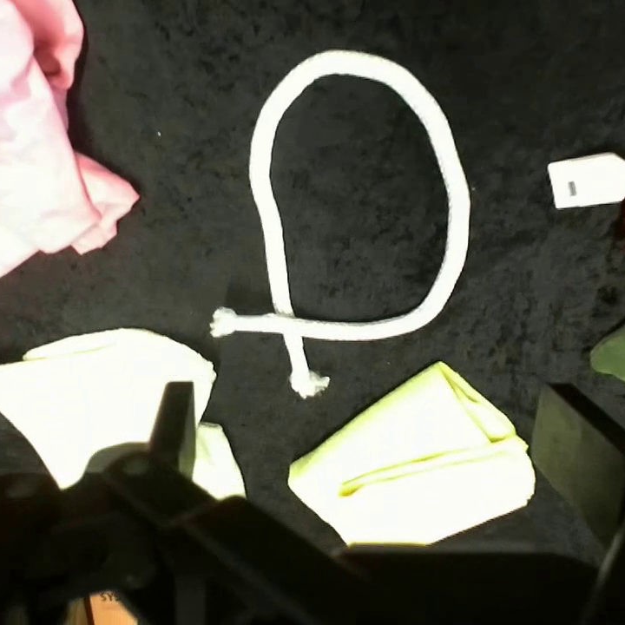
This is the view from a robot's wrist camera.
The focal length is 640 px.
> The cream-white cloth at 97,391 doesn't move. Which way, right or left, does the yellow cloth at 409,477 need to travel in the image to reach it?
left
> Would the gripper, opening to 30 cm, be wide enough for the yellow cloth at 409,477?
yes
